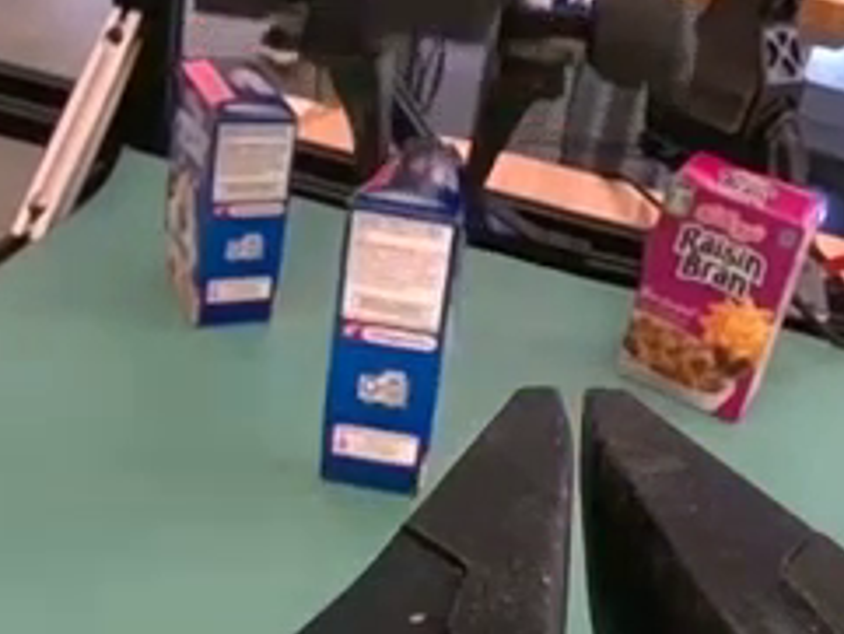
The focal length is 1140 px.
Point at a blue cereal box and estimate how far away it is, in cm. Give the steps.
Position in the image: (404, 225)
Edges: (337, 304), (444, 321)
Size in the image = √((444 - 337)² + (321 - 304)²) = 108 px
Real size ≈ 4.3 cm
Distance from the camera = focal length × real size / size in the image = 1140 × 4.3 / 108 = 45.4 cm
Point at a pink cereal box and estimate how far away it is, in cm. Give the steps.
Position in the image: (730, 243)
Edges: (673, 391), (756, 176)
Size in the image = √((756 - 673)² + (391 - 176)²) = 230 px
Real size ≈ 12.4 cm
Distance from the camera = focal length × real size / size in the image = 1140 × 12.4 / 230 = 61.5 cm
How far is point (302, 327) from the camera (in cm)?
60.9
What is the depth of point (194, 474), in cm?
49.1
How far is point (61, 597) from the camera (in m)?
0.418
